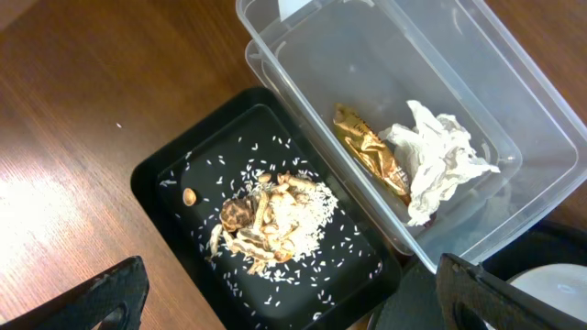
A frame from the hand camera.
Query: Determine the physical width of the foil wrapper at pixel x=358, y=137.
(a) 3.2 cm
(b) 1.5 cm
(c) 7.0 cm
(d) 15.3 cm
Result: a
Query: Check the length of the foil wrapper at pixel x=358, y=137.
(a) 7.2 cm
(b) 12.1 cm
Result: b
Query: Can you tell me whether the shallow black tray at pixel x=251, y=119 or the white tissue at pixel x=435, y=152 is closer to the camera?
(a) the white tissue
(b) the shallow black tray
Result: a
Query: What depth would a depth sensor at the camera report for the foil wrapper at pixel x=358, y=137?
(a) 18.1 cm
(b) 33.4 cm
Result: b
